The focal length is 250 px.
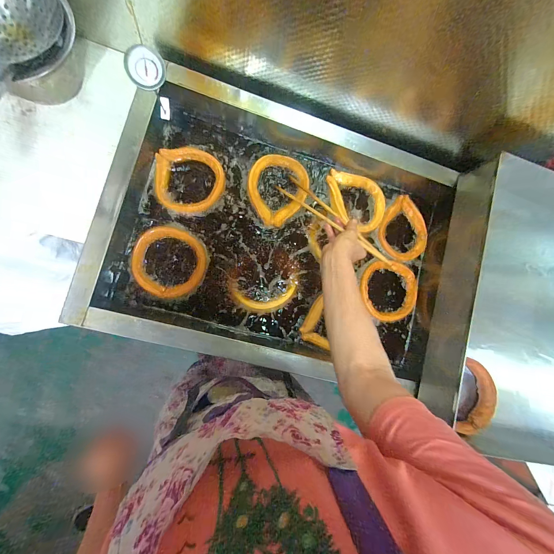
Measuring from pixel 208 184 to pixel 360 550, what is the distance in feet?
2.105

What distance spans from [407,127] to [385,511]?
0.694 meters

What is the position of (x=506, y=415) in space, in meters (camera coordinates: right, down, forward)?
(1.125, 0.682, 1.226)

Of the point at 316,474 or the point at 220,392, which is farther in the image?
the point at 220,392

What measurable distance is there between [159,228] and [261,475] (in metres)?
0.529

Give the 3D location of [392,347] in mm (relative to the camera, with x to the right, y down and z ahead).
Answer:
(317, 195, 688)

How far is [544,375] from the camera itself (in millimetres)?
986

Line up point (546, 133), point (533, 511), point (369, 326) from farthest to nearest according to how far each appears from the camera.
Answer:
point (546, 133) → point (369, 326) → point (533, 511)

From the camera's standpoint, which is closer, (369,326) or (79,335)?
(369,326)

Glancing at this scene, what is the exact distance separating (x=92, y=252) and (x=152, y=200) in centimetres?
17.8

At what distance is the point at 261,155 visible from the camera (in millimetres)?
646

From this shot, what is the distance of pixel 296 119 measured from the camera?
0.626m

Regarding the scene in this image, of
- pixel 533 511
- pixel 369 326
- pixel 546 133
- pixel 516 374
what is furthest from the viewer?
pixel 516 374

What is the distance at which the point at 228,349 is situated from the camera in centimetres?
53.8

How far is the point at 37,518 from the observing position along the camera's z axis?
1101 mm

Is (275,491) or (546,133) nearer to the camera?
(275,491)

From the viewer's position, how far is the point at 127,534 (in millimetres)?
198

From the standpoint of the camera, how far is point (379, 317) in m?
0.651

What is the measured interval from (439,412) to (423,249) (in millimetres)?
406

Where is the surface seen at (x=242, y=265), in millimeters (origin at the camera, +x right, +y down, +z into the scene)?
(-86, -28, 620)

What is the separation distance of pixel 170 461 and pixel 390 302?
1.987 ft

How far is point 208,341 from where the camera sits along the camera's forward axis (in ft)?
1.743

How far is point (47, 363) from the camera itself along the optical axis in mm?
1106
